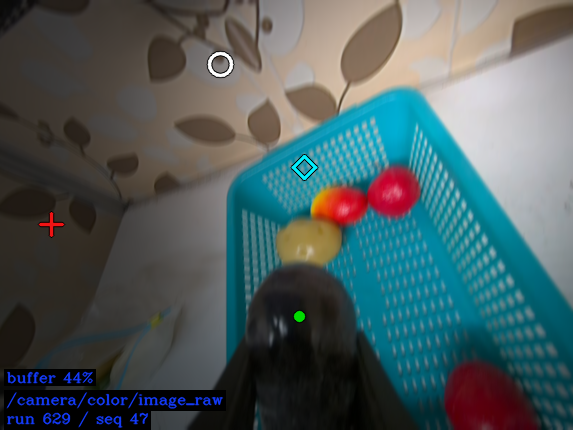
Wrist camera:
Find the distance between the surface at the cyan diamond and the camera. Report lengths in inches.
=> About 13.1 in.
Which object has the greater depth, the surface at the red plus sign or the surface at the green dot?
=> I think the surface at the red plus sign.
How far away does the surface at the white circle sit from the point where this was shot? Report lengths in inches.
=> Looks like 15.1 in.
